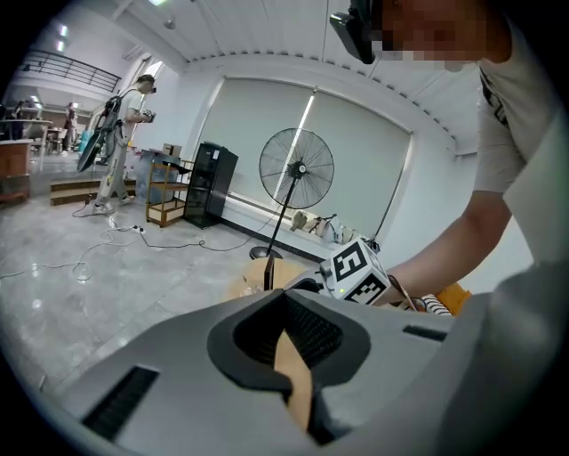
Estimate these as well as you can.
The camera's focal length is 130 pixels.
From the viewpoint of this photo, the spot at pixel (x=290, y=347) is 0.28 metres away.
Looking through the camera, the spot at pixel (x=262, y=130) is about 1.92 metres away.
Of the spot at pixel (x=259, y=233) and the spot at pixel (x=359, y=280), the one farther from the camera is the spot at pixel (x=259, y=233).
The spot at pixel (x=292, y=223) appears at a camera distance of 2.02 metres.
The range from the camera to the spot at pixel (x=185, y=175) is 2.08 metres.
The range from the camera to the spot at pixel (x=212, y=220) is 1.83 metres.
